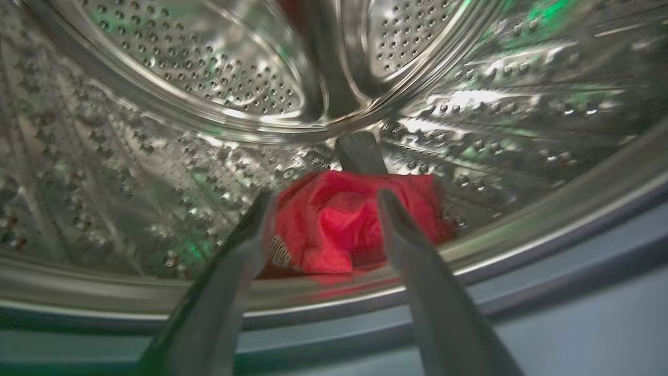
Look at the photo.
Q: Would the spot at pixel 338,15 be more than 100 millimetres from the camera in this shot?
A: Yes.
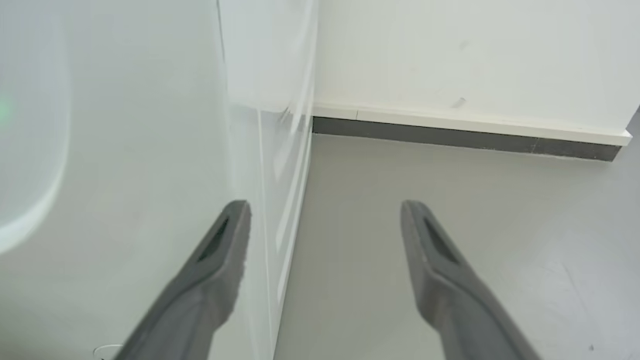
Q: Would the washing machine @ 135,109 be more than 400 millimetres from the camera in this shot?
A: No.
